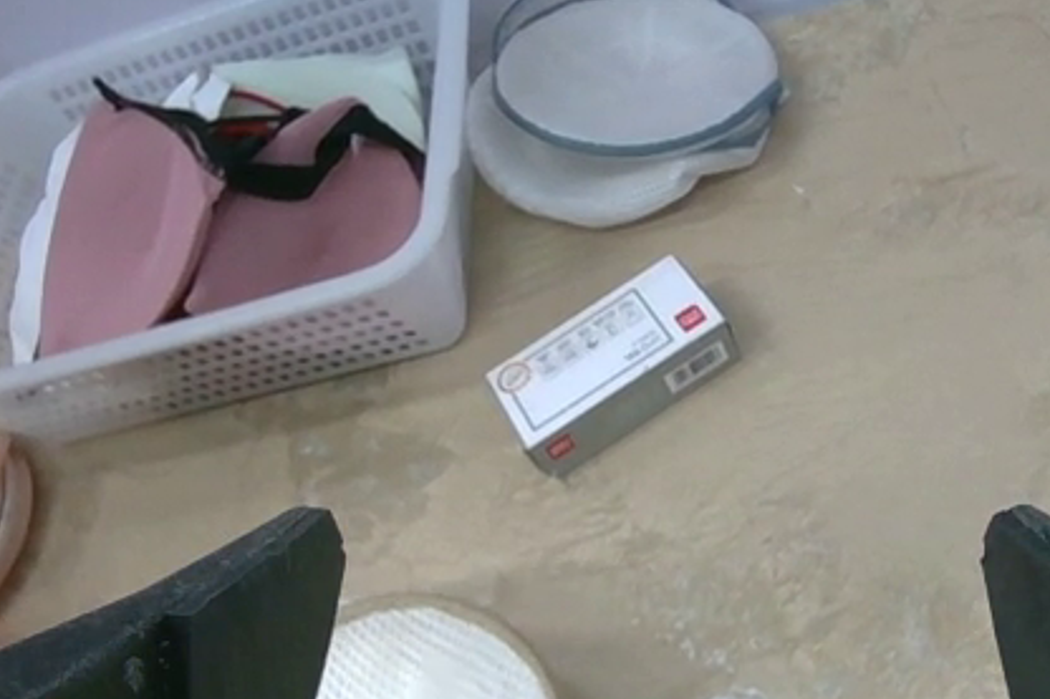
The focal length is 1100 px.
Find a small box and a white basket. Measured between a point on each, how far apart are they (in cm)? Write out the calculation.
Small box: at (624, 359), depth ~ 51.6 cm
White basket: at (372, 316), depth ~ 54.1 cm
Gap in the image plane ~ 12.8 cm
Depth gap = 54.1 - 51.6 = 2.5 cm
Total distance = sqrt(gap in the image plane**2 + depth gap**2) = sqrt(12.8**2 + 2.5**2) = 13.0 cm
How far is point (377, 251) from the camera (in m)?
0.581
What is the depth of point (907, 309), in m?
0.526
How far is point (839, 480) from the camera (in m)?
0.490
